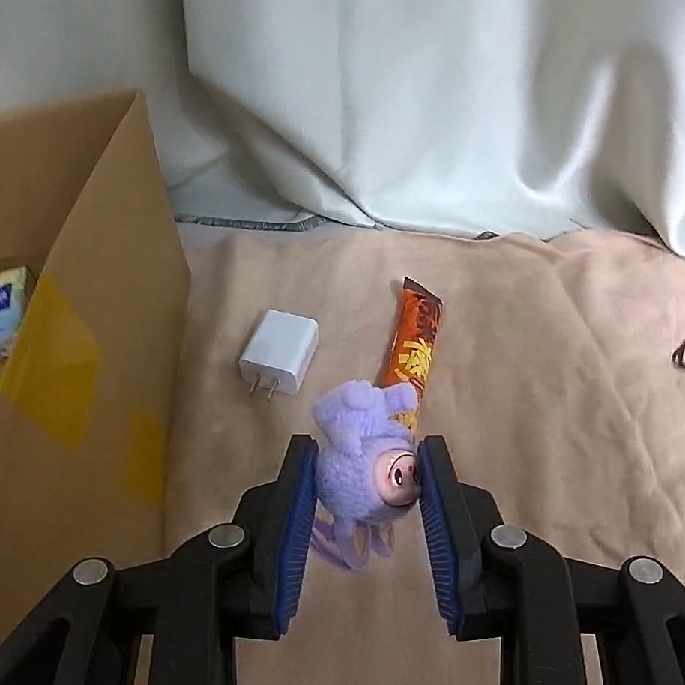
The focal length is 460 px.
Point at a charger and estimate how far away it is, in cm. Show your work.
Position in the image: (281, 363)
Edge pixels: (263, 389), (292, 314)
Span in pixels = √((292 - 263)² + (389 - 314)²) = 80 px
Actual span ≈ 4.8 cm
Depth = focal length × actual span / span in pixels = 460 × 4.8 / 80 = 27.6 cm
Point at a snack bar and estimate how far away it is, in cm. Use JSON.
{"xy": [414, 355], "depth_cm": 27.7}
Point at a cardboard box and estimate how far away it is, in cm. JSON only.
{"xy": [75, 329], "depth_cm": 14.3}
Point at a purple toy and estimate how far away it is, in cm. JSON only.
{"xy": [363, 464], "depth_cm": 10.4}
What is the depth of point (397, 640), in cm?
19.7
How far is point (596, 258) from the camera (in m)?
0.353
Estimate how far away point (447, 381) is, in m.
0.287
